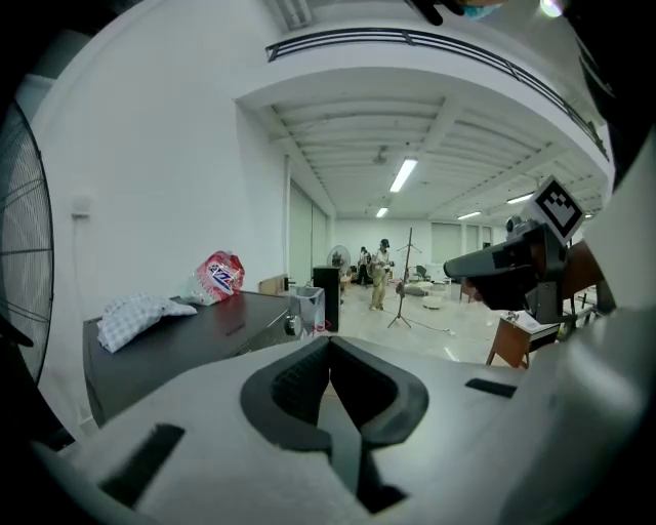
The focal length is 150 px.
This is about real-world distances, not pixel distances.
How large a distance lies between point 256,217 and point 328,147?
164.4 cm

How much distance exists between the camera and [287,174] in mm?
2038

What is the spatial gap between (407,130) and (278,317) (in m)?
2.48

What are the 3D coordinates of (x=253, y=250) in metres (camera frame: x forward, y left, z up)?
(1.437, 0.727, 0.095)

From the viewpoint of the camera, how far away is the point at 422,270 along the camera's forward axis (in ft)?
16.73

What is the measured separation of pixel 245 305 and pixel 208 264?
0.21 metres

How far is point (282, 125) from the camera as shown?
5.096 feet

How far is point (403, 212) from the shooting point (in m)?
5.04

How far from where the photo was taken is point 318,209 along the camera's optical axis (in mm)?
4475

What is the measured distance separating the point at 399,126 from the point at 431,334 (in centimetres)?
305.5

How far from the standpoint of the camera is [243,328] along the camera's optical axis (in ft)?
1.04

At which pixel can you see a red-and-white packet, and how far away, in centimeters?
[219,276], 50.5 centimeters

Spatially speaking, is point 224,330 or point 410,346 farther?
point 410,346

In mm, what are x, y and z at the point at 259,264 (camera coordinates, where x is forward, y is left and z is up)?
(1543, 709, -39)

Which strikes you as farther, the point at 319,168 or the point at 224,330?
the point at 319,168

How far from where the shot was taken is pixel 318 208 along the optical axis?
14.683ft

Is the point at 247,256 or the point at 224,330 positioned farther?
the point at 247,256

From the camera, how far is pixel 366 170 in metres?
2.78
